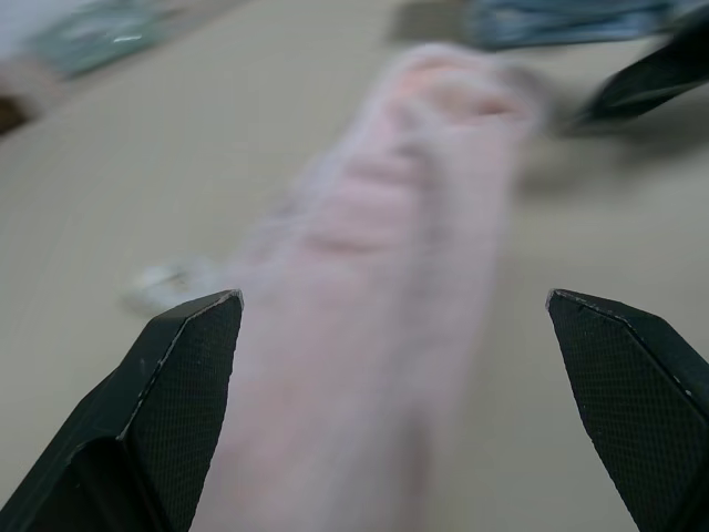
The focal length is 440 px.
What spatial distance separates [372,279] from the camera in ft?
0.588

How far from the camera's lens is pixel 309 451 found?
138 mm

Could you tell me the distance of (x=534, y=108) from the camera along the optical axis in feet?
0.918

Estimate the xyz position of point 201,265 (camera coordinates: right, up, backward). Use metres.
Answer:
(-0.073, 0.001, -0.208)

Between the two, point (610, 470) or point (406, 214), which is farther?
point (406, 214)

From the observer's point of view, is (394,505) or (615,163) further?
(615,163)

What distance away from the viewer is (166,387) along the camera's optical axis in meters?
0.064

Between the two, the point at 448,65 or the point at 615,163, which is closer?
the point at 615,163

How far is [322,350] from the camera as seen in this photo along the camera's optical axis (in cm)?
16.1

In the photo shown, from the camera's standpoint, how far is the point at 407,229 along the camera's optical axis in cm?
19.9

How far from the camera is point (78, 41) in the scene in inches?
17.45

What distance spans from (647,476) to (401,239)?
138 millimetres

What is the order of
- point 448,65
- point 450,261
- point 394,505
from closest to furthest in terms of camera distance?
point 394,505 < point 450,261 < point 448,65

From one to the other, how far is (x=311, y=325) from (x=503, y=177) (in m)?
0.135

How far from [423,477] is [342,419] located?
31mm

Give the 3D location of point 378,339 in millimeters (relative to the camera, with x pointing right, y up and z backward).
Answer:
(9, -27, -163)

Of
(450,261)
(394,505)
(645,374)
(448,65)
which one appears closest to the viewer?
(645,374)

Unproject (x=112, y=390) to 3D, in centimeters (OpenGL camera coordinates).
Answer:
(-3.4, -1.7, -6.0)

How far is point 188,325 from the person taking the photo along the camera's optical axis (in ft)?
0.240

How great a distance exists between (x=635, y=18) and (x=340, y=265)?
0.337m

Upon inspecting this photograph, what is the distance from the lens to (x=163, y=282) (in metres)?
0.203

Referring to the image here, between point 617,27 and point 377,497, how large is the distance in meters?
0.388
